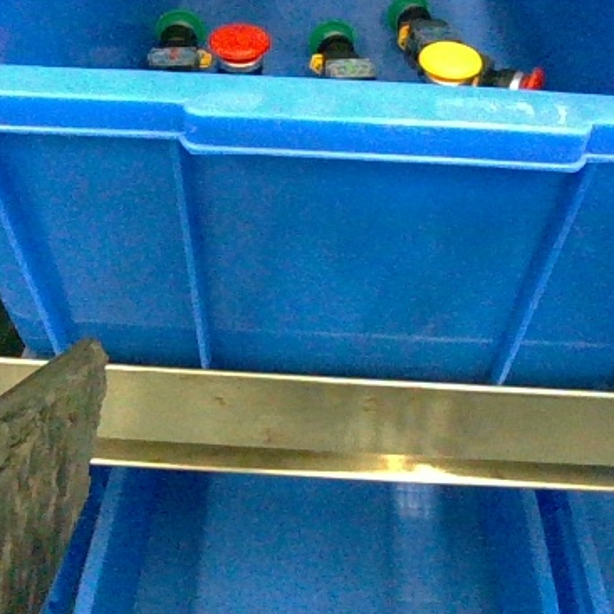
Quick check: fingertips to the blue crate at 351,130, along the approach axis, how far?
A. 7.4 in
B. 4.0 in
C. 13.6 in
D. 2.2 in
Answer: B. 4.0 in
